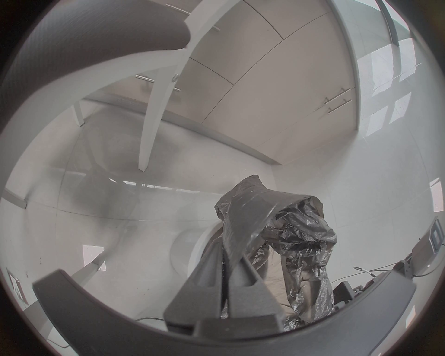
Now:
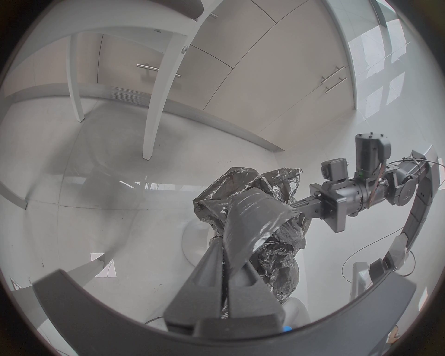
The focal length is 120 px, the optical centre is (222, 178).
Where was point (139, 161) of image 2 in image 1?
[135, 172]
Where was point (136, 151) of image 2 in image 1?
[133, 161]
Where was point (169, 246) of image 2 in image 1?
[159, 255]
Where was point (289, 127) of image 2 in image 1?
[288, 143]
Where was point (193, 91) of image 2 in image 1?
[193, 104]
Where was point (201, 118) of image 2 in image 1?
[200, 129]
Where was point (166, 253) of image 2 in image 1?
[156, 261]
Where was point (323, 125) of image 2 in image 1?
[323, 142]
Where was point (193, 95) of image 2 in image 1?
[192, 108]
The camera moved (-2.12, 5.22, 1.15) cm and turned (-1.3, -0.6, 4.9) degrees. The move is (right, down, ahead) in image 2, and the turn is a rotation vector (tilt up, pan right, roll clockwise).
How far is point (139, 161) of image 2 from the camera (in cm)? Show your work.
Match in image 1: (135, 172)
Lens distortion: too large to triangulate
Depth by eye ≈ 36.4 cm
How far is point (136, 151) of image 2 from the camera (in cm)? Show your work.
Match in image 1: (133, 161)
Lens distortion: too large to triangulate
Depth by eye ≈ 36.7 cm
